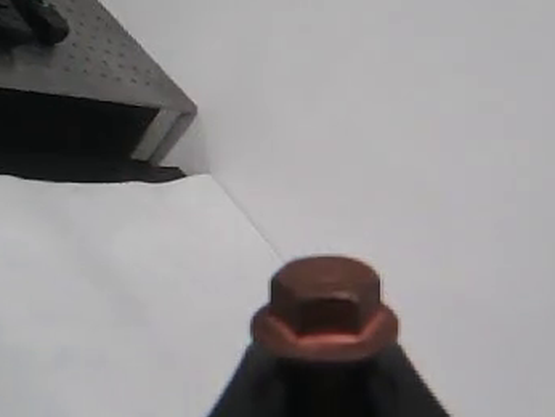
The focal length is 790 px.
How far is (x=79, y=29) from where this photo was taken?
85.9cm

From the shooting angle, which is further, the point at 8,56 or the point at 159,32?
the point at 159,32

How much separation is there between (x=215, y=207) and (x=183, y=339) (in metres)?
0.244

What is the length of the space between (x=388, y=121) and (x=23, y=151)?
0.349 m

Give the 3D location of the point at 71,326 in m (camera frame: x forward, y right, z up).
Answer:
(0.571, -0.145, -0.083)

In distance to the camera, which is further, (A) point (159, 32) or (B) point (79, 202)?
(A) point (159, 32)

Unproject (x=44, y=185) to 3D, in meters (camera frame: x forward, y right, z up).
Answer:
(0.684, -0.198, 0.020)

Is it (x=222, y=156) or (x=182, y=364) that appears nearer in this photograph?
(x=182, y=364)

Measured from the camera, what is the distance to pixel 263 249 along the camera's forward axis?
861mm

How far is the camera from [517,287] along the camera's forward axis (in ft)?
2.397

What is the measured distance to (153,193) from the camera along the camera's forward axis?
2.620ft

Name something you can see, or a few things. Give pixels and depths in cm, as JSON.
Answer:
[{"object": "copper bolt", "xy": [326, 308], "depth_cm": 10.0}]

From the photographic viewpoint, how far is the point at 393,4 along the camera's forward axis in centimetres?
77.8

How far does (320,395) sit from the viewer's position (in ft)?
0.329

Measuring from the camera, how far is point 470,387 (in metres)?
0.760

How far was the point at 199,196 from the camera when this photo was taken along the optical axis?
85.8 cm

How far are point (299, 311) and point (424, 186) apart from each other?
687 mm

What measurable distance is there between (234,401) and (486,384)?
2.299 feet
